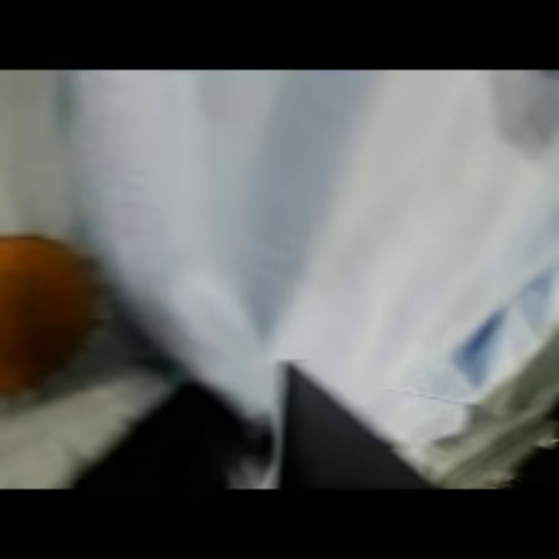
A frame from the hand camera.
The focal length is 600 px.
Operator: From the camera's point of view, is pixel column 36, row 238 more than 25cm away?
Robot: No.
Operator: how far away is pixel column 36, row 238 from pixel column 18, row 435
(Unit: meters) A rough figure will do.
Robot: 0.05m.
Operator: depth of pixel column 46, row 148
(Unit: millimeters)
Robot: 113mm.
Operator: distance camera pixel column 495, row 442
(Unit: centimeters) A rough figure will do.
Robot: 48cm.
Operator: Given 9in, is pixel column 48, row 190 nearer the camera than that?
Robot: Yes.
